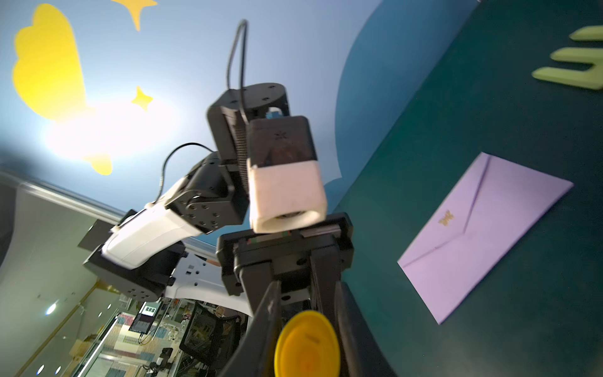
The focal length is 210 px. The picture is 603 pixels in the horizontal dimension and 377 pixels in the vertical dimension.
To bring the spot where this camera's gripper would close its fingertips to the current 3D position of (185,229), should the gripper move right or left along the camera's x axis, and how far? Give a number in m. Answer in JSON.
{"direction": "left", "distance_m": 0.154}

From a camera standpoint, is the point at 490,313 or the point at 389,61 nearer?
the point at 490,313

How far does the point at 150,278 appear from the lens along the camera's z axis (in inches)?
13.56

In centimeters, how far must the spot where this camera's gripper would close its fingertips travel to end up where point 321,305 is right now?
4.9

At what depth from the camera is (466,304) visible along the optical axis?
0.874 ft

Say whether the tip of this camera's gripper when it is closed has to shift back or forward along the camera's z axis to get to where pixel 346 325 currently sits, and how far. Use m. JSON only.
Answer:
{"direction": "back", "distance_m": 0.029}

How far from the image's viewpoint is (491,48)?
1.302 feet

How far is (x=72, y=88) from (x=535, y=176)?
0.898 m

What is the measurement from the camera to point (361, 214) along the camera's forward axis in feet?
1.772

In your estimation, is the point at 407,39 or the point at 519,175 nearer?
the point at 519,175

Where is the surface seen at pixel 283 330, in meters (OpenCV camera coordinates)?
(-0.007, 0.052, 0.075)

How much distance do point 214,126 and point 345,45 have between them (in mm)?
459

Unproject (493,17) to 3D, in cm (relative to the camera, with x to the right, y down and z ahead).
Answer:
(39.1, -29.9, 42.6)

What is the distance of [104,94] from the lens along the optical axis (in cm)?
51.4

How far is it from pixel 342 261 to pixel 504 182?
0.284 meters

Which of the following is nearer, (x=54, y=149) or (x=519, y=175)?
(x=519, y=175)

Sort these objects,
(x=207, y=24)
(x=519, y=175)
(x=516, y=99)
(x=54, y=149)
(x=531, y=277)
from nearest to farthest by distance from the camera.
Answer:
(x=531, y=277) < (x=519, y=175) < (x=516, y=99) < (x=207, y=24) < (x=54, y=149)

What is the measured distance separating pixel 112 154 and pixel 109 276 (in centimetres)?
39.2

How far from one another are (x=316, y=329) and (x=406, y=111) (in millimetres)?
591

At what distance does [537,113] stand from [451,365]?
12.84 inches

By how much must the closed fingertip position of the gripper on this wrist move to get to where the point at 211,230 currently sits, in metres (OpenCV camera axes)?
(-0.115, 0.011, 0.160)

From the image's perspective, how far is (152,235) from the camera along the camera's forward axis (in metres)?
0.290

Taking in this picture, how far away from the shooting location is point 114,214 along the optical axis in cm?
63.8

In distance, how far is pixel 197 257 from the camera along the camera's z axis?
39.4 cm

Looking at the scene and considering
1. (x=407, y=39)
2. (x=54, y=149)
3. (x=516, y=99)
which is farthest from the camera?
(x=54, y=149)

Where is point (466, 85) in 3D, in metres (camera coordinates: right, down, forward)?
(0.325, -0.166, 0.416)

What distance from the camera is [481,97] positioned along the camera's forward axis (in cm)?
37.3
